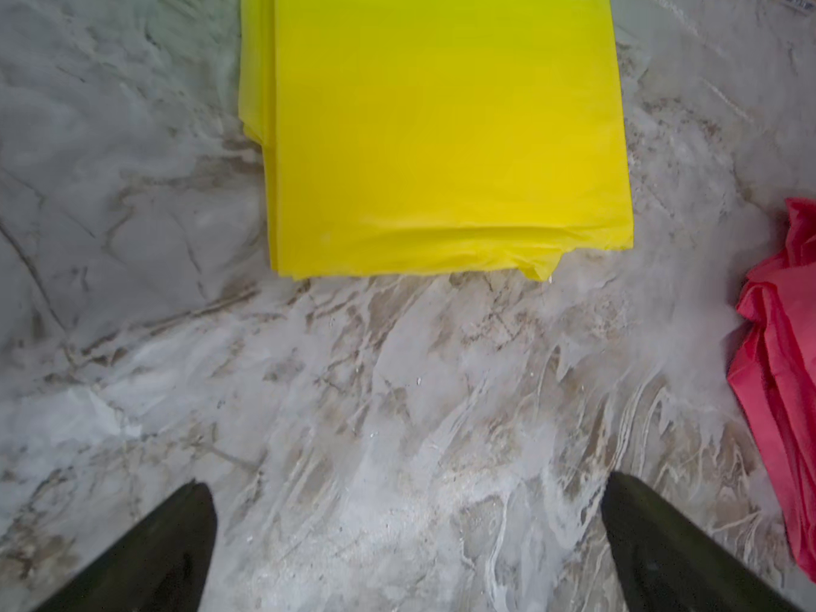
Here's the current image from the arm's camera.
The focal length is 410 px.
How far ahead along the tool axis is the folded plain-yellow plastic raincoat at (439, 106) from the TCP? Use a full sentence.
In the pointing direction, the distance still to close between the jaws and the folded plain-yellow plastic raincoat at (439, 106) is 7.2 inches.
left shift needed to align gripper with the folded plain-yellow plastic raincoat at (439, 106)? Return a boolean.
false
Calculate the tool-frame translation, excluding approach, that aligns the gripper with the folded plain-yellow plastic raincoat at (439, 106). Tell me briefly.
Go 0.6 inches right and 2.4 inches up.
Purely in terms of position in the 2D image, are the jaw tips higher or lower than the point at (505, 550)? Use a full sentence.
In the 2D image, the jaw tips appear higher than the point at (505, 550).
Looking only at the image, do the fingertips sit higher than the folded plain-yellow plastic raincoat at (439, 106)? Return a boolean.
False.
